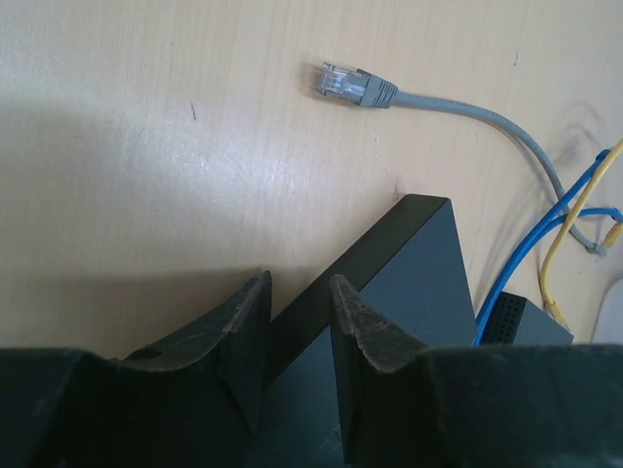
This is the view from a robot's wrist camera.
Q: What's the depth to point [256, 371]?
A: Approximately 4.3 in.
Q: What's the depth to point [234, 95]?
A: Approximately 5.1 in.
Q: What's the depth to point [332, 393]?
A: Approximately 6.0 in.
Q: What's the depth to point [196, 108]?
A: Approximately 4.8 in.
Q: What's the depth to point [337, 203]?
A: Approximately 6.7 in.
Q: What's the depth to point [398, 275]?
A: Approximately 6.7 in.
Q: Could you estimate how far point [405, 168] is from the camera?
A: Approximately 7.8 in.
